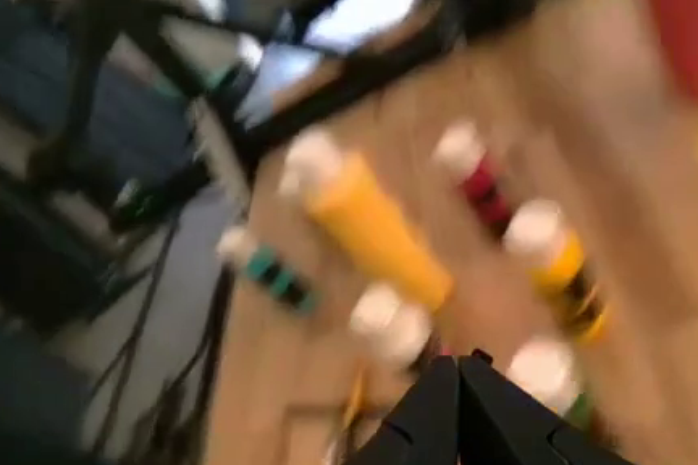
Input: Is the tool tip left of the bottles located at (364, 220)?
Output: No.
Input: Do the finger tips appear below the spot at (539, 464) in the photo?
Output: No.
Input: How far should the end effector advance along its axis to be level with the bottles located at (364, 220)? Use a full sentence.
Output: The fingertips would draw even with the bottles located at (364, 220) after a forward move of 23.2 cm.
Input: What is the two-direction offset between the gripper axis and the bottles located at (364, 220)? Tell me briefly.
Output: Shift 4.2 cm to the left and 2.3 cm down.
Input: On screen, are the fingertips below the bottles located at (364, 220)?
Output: Yes.
